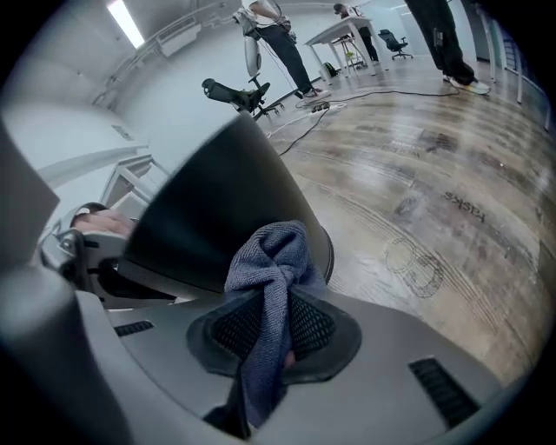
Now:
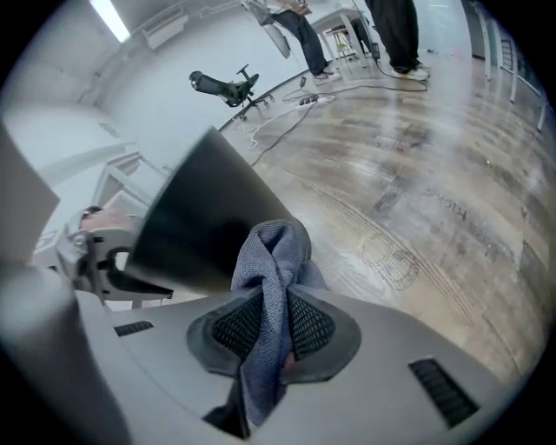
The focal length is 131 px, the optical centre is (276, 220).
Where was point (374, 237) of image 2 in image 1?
[397, 242]
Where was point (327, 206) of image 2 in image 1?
[345, 210]
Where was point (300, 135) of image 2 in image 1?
[313, 140]
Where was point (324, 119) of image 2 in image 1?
[337, 125]
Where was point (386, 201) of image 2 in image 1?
[406, 205]
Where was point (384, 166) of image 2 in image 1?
[402, 170]
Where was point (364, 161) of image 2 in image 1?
[381, 165]
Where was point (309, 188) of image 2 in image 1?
[326, 192]
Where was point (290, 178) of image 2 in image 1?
[305, 182]
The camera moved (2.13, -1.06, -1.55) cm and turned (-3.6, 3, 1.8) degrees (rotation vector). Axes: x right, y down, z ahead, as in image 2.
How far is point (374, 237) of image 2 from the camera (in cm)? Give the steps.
Same point in image 1: (397, 242)
Lens distortion: too large to triangulate
Depth by eye ≈ 20.9 cm
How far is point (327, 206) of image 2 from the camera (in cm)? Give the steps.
Same point in image 1: (345, 210)
Lens distortion: small
Corrected for the turn = (345, 210) rotated by (3.6, -3, -1.8) degrees = (336, 200)
Parallax in x = 336 - 327 = 9 px, too small to triangulate
Depth by eye ≈ 29.6 cm
